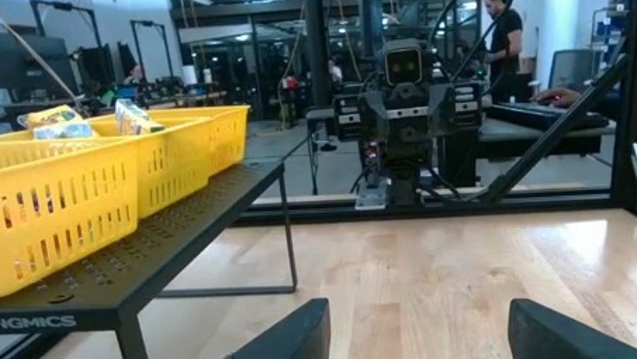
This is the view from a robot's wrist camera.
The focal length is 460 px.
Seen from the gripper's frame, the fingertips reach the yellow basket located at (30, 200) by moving sixteen centimetres left, zero centimetres up and nine centimetres forward.
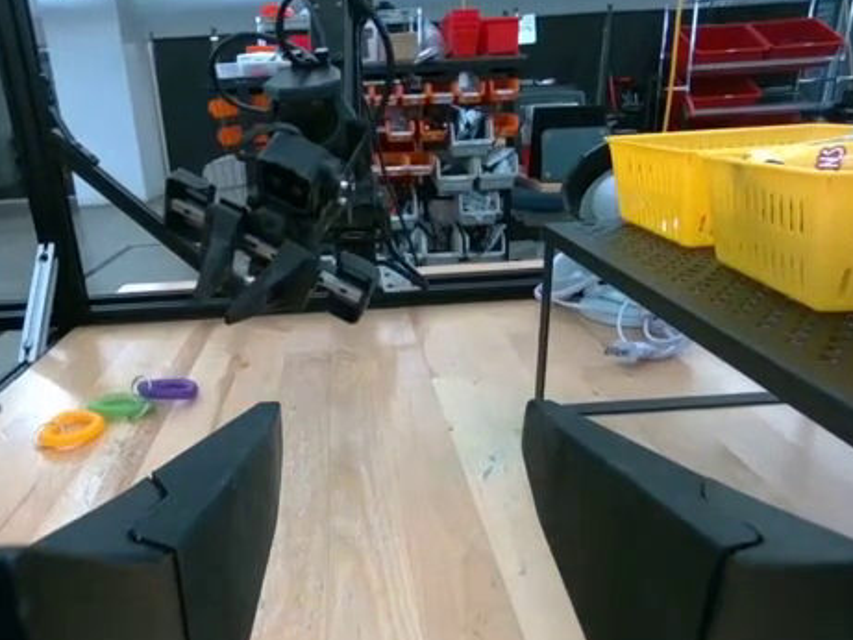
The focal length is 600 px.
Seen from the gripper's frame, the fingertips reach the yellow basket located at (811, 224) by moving seventeen centimetres right, one centimetre up and thirteen centimetres forward.
